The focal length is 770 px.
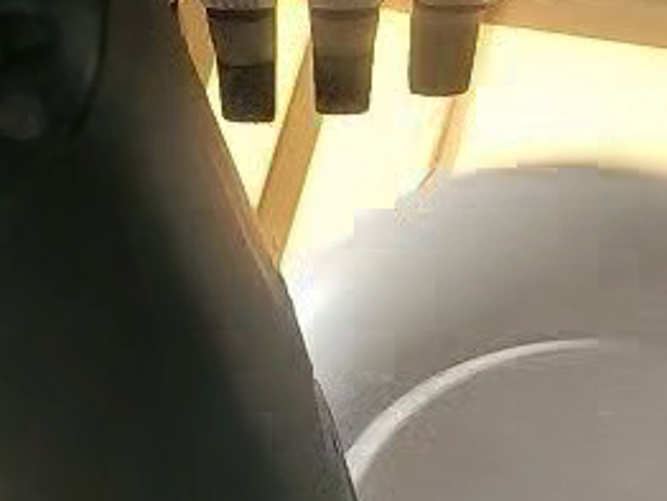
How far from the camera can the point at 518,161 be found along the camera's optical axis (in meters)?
0.209

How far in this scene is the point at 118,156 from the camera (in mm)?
59

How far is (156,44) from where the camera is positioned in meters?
0.061

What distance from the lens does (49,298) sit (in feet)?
0.200

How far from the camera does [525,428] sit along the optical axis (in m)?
0.206

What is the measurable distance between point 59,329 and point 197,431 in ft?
0.055

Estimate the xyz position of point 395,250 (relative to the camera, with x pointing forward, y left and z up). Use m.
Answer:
(0.210, -0.017, 0.000)

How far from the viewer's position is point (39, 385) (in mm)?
65

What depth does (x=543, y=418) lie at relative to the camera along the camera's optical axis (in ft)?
0.675

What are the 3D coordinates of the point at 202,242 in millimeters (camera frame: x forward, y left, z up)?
(68, 12, 1)

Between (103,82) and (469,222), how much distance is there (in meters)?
0.159

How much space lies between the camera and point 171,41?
6.4cm

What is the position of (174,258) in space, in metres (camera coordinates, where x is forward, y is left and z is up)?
(0.065, 0.014, -0.001)

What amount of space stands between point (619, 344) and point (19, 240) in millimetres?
178

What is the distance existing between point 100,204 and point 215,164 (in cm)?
1.5

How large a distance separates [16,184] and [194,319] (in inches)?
0.78

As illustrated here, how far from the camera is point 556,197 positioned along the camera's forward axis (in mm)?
203

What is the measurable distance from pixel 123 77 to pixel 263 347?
31 mm
